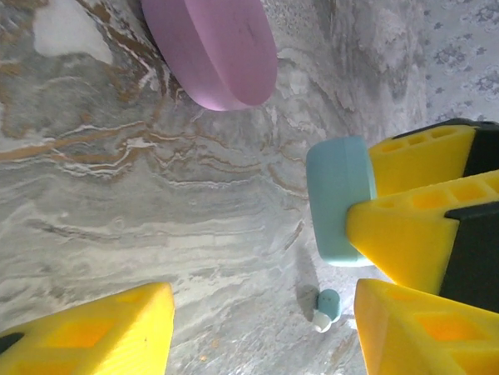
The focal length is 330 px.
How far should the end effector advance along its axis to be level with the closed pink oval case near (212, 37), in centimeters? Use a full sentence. Ignoring sideways offset, the closed pink oval case near (212, 37) is ahead of the fingertips along the gripper's axis by 4.2 centimeters.
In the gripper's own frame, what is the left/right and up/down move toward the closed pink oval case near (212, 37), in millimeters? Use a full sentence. Aligning the claw with the closed pink oval case near (212, 37) in gripper coordinates takes 16 millimeters to the left and 67 millimeters up.
